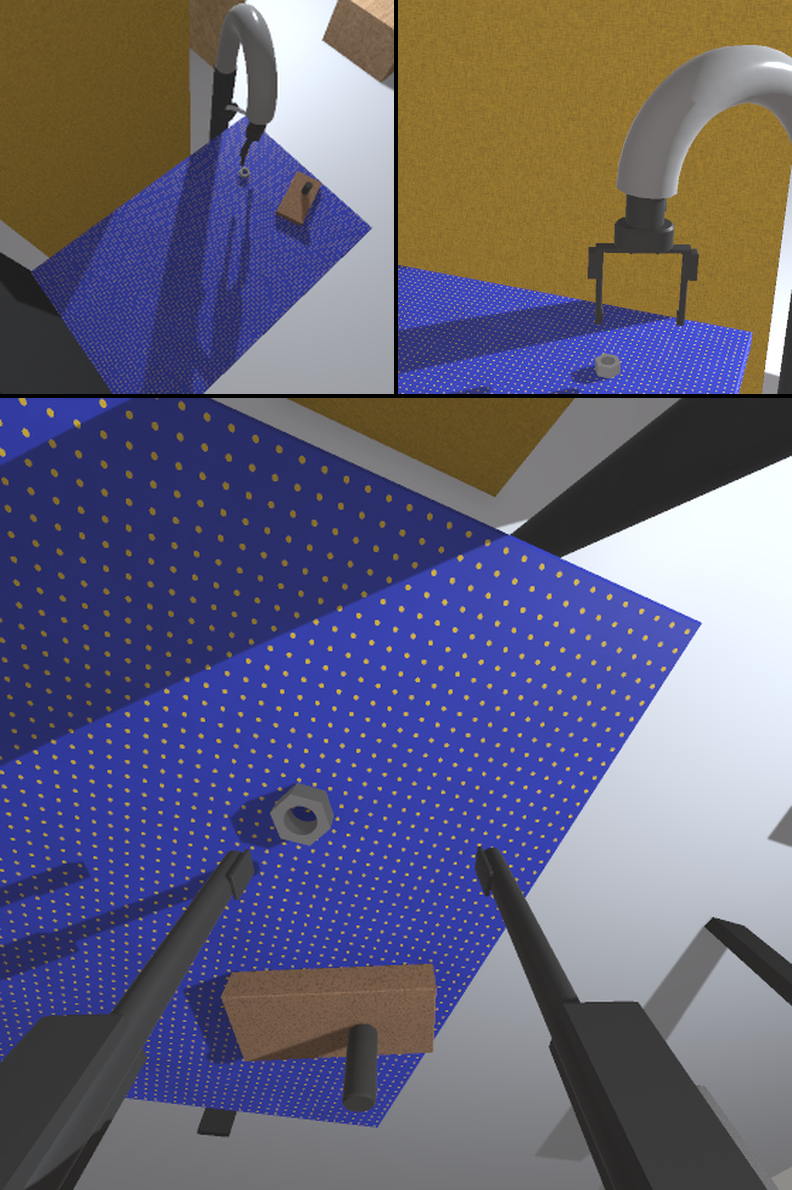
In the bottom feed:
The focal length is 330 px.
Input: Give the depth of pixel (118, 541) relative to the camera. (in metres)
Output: ~0.156 metres
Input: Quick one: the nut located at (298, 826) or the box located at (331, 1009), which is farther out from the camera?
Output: the box
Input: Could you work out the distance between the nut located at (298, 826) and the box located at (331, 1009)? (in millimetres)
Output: ~165 millimetres
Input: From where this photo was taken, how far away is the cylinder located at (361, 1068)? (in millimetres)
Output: ~251 millimetres
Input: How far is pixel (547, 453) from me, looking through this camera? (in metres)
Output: ~0.824 metres
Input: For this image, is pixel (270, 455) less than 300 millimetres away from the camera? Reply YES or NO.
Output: YES
